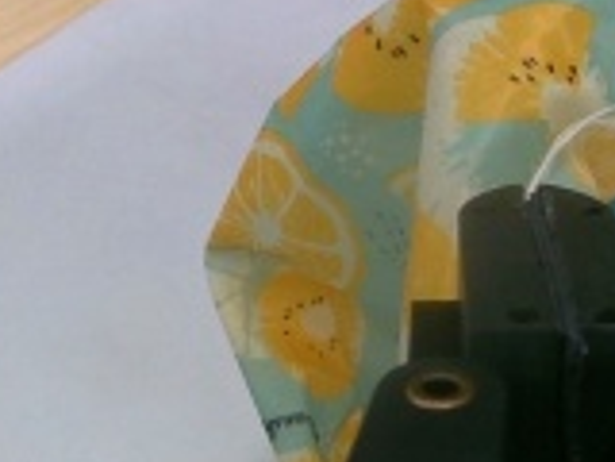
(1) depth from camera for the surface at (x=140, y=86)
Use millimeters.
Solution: approx. 424 mm
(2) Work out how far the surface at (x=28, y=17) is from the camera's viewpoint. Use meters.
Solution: approx. 0.448 m
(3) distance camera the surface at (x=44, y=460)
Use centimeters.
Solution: approx. 34.4 cm
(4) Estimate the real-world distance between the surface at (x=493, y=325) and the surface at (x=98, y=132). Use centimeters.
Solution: approx. 35.5 cm
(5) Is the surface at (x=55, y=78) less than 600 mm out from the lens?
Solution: yes
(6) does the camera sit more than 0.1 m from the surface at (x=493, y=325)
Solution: no
